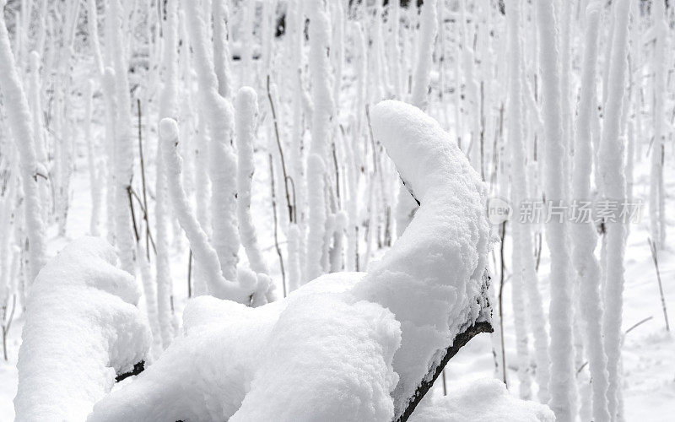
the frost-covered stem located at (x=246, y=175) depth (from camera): 2.21 metres.
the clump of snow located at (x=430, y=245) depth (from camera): 1.34 metres.
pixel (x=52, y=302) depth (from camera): 1.59 metres.
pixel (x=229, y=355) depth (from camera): 1.37 metres.
